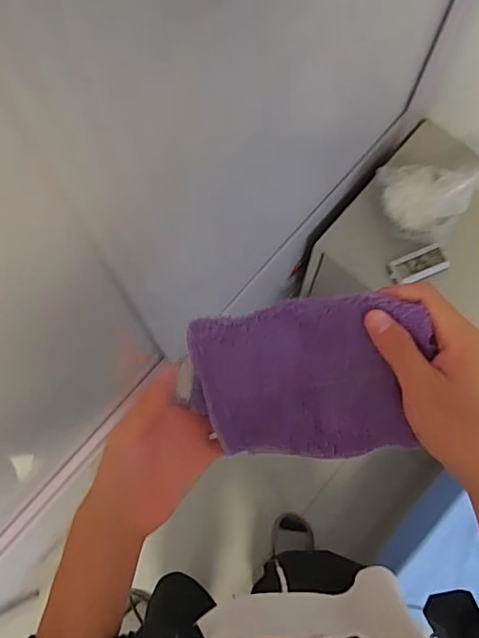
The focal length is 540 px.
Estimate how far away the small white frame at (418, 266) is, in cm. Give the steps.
Endpoints: (389, 279), (445, 254)
True size: about 12.2 cm
Size in the image = sqrt((445 - 389)^2 + (279 - 254)^2) = 61 px
Depth = focal length * true size / size in the image = 540 * 12.2 / 61 = 108.0 cm
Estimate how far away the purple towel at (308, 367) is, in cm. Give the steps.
Endpoints: (183, 368), (437, 353)
True size: about 18.3 cm
Size in the image = sqrt((437 - 183)^2 + (368 - 353)^2) = 254 px
Depth = focal length * true size / size in the image = 540 * 18.3 / 254 = 38.9 cm
